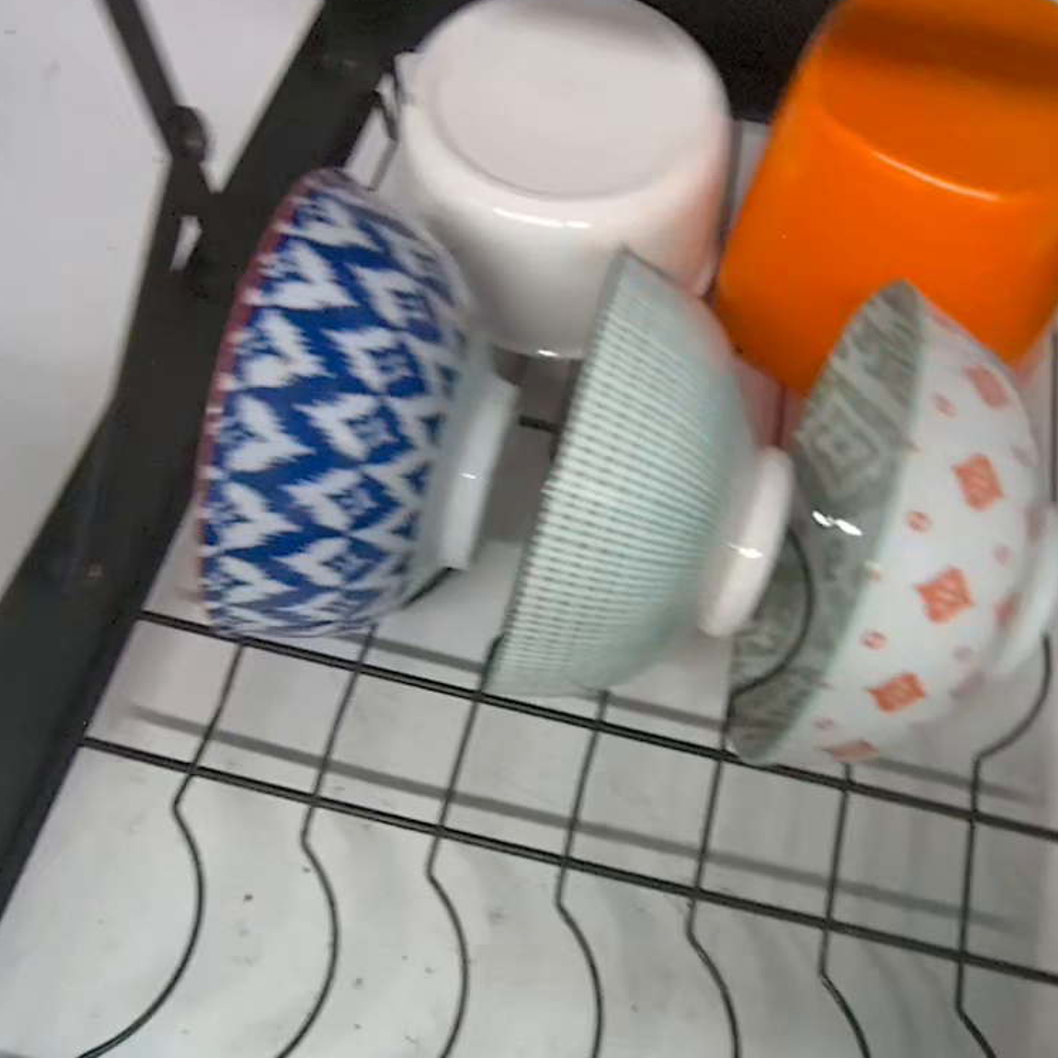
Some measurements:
For the orange plastic bowl at x=952, y=112 to end up at the blue bowl at x=345, y=355, does it shift right or left?
Answer:
Left.
Can you tell me if the blue bowl at x=345, y=355 is too wide for a gripper that opens to 3 centimeters? (Y/N)
Answer:
Y.
The blue bowl at x=345, y=355 remains still. In the picture, must the orange plastic bowl at x=952, y=112 travel down or up to get to it?
Answer:
Down.
Up or down in the image: which way must the white bowl at x=564, y=124 move to reach the blue bowl at x=345, y=355?
Answer:
Down.
The orange plastic bowl at x=952, y=112 stays where it is. Does the white bowl at x=564, y=124 need to be moved left or right to reach it?
Answer:
Right.
